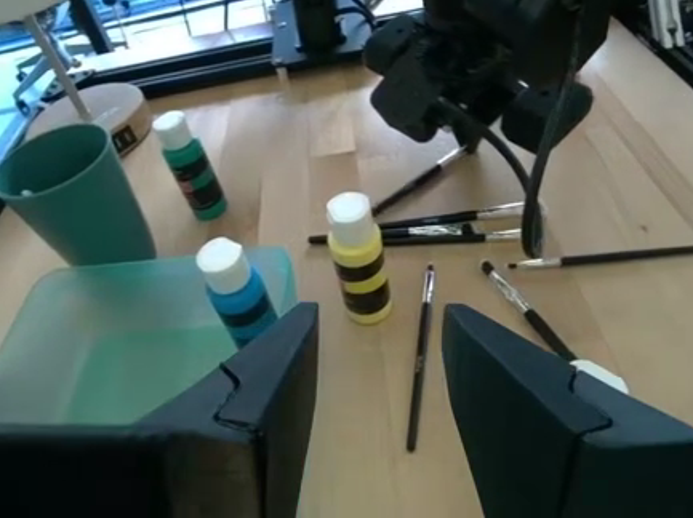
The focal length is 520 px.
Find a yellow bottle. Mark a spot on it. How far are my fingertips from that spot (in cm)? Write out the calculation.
Where the fingertips would meet: pixel (379, 326), depth ≈ 11.0 cm
Yellow bottle: pixel (352, 240), depth ≈ 31.2 cm
Forward = object depth − fingertip depth = 31.2 − 11.0 = 20.2 cm
Right of the fingertips ≈ 0.3 cm
Down from the fingertips ≈ -1.6 cm
Distance = √(forward² + right² + down²) = √(20.2² + 0.3² + (-1.6)²) = 20.3 cm
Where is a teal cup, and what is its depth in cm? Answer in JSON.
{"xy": [72, 191], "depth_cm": 34.4}
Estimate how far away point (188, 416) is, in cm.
6.1
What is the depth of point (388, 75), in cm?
38.7
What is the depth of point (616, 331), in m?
0.33
